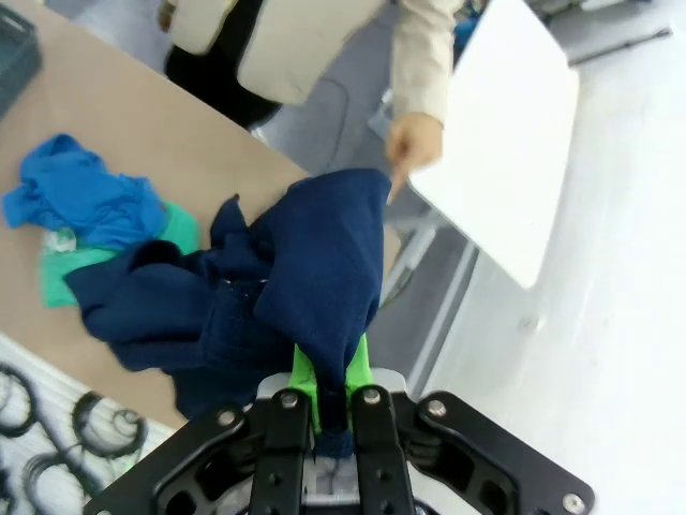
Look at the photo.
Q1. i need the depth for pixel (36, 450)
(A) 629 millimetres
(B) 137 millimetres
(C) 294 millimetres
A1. A

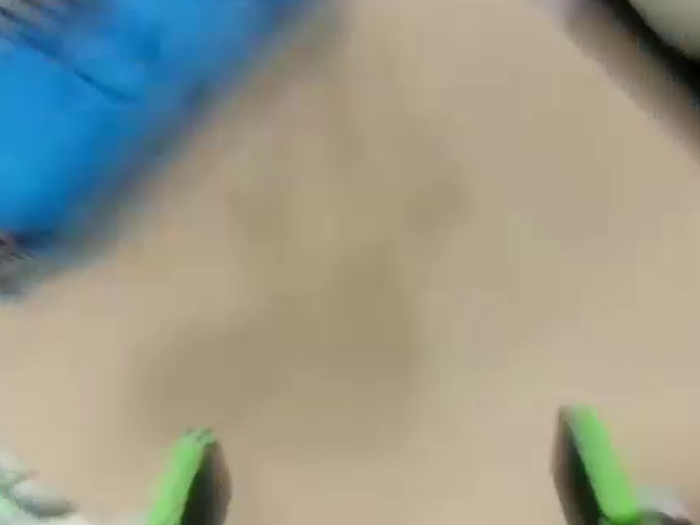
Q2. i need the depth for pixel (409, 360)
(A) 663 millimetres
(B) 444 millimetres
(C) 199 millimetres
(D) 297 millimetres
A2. B

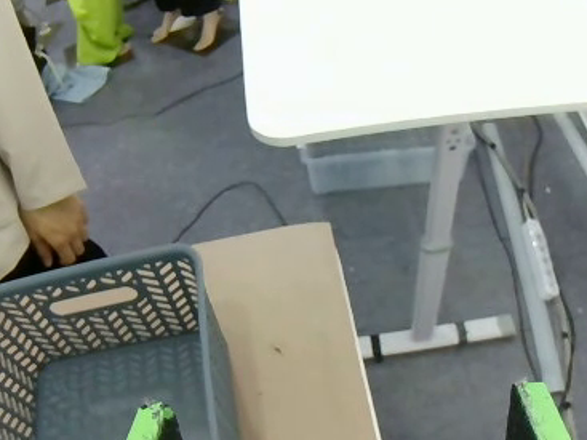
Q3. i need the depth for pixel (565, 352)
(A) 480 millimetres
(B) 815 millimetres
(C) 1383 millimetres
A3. C

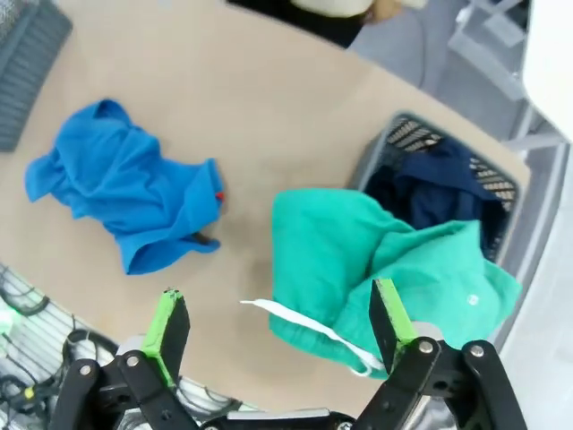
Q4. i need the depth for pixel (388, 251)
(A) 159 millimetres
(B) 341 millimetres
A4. B

